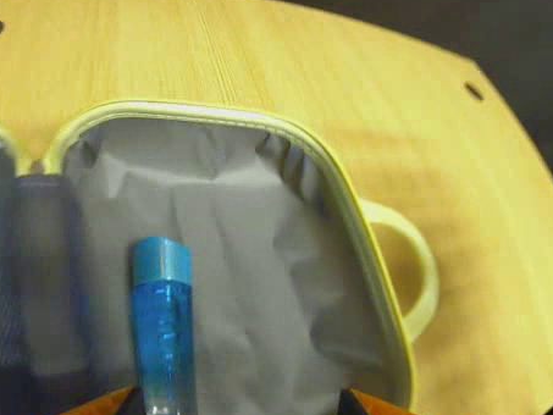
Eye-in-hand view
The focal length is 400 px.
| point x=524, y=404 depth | 30.2 centimetres |
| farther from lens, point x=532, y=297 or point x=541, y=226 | point x=541, y=226 |
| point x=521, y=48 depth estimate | 53.9 centimetres |
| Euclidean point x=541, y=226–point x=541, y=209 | 3.7 centimetres |
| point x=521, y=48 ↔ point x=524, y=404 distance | 62.5 centimetres |
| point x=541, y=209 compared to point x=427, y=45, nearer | point x=541, y=209 |
